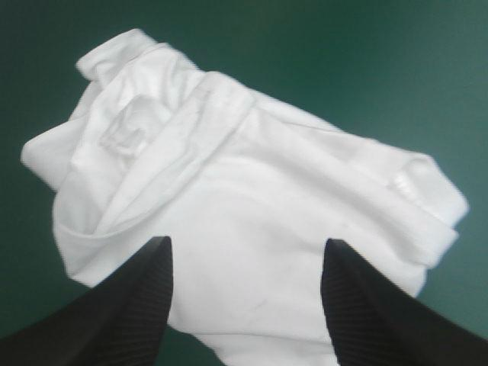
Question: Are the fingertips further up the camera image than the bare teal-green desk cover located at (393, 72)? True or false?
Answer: False.

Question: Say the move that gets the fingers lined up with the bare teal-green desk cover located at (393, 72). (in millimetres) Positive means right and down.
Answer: +99, -42

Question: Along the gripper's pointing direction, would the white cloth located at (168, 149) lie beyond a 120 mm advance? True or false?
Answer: True.

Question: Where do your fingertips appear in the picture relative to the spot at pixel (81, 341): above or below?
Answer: Above.

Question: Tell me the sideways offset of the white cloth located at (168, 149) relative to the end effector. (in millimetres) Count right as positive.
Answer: -56

